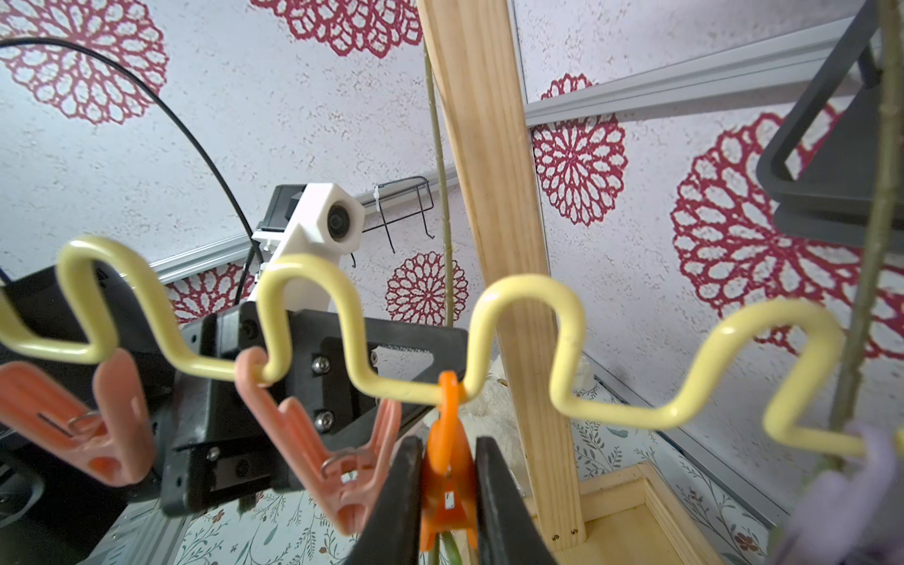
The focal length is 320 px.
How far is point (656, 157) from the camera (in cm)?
36.2
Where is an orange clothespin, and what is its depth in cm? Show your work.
Location: (448, 478)
Endpoints: (423, 465), (473, 465)
Size in pixels = 473 − 423 = 50 px
Real size ≈ 1.4 cm
Depth = focal length × real size / size in pixels = 320 × 1.4 / 50 = 9.0 cm
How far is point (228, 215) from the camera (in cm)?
48.6
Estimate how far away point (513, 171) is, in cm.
20.6
